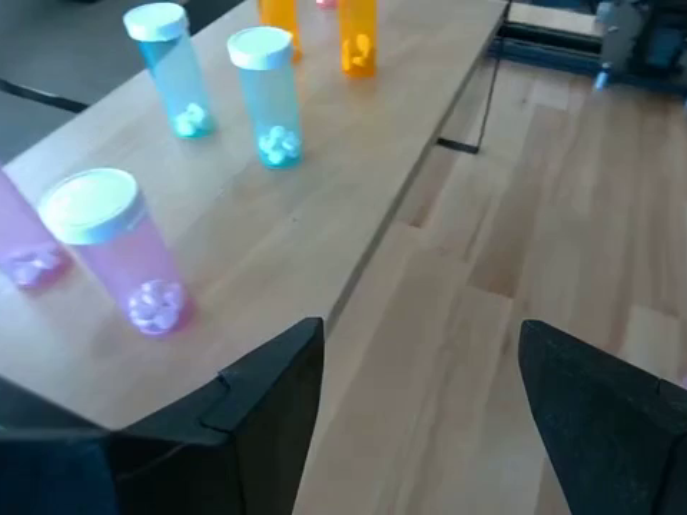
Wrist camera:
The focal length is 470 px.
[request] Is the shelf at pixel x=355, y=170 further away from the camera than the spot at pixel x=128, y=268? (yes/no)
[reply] Yes.
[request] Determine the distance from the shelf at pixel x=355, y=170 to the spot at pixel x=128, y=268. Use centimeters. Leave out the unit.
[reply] 12.1
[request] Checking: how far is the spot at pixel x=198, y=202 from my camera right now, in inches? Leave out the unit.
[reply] 9.0
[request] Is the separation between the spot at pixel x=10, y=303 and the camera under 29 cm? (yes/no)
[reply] Yes.
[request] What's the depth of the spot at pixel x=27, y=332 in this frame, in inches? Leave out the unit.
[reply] 7.3
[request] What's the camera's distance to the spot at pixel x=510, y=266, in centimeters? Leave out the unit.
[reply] 37.7
